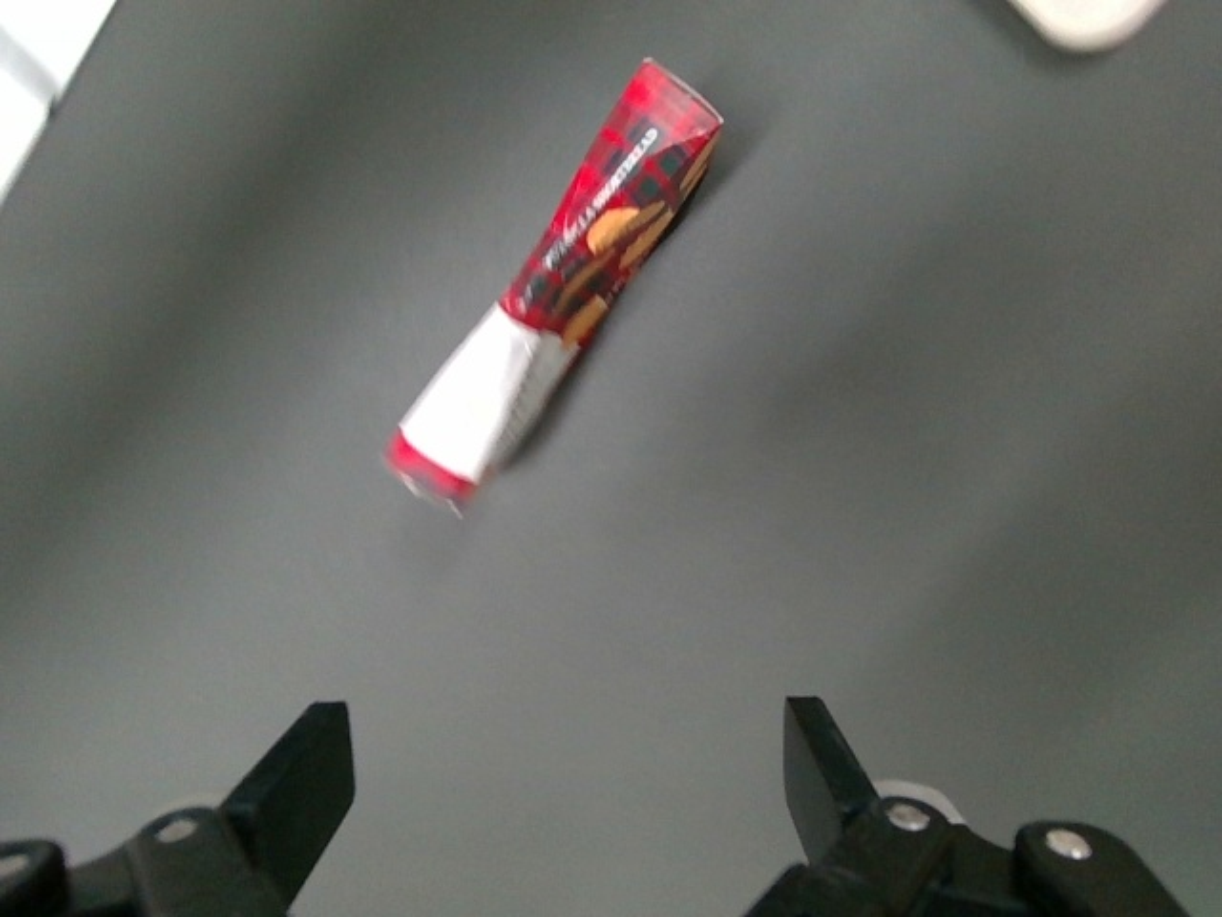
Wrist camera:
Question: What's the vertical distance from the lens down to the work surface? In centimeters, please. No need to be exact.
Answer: 42 centimeters

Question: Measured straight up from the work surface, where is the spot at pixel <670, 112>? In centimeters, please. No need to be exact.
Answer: 10 centimeters

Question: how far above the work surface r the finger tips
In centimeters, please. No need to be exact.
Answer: 27 centimeters

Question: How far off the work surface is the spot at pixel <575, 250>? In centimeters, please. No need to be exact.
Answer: 11 centimeters

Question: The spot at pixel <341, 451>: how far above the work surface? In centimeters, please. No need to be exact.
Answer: 0 centimeters

